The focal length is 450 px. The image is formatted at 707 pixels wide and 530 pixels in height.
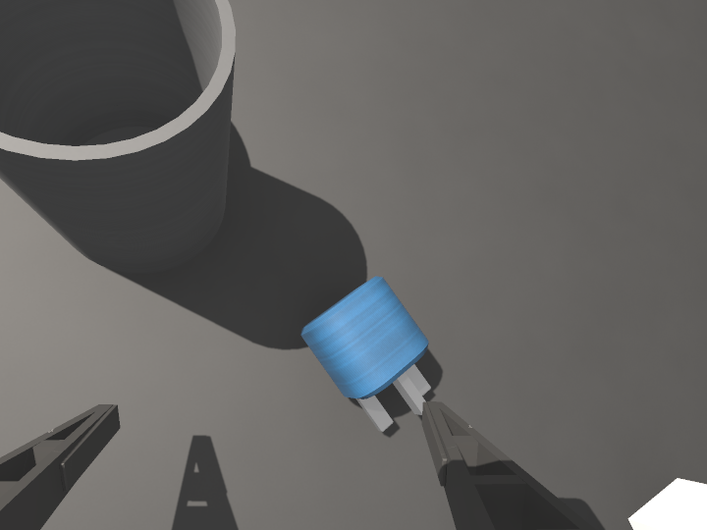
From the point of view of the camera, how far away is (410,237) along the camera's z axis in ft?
0.725

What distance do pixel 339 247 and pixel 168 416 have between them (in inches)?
3.88

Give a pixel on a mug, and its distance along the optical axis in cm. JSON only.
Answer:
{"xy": [116, 97], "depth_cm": 17.0}

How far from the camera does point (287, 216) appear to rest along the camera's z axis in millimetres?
205

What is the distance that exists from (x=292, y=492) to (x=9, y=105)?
0.163 metres

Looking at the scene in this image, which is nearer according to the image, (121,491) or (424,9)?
(121,491)

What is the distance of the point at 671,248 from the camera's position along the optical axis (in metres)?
0.269

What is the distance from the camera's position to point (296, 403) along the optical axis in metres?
0.187

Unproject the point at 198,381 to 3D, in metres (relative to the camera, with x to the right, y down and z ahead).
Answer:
(-0.061, 0.046, 0.179)

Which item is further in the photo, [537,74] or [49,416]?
[537,74]

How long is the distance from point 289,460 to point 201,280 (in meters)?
0.081

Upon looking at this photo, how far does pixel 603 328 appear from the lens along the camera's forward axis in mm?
241

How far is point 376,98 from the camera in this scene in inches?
9.22

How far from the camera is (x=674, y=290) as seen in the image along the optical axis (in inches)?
10.31

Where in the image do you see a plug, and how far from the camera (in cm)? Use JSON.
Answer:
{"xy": [370, 348], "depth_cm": 16.1}

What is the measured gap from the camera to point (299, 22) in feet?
0.760

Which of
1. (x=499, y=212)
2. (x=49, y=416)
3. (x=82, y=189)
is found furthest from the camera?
(x=499, y=212)

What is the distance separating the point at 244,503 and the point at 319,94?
0.185 m

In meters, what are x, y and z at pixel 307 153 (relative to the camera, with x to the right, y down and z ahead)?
(-0.022, -0.053, 0.216)
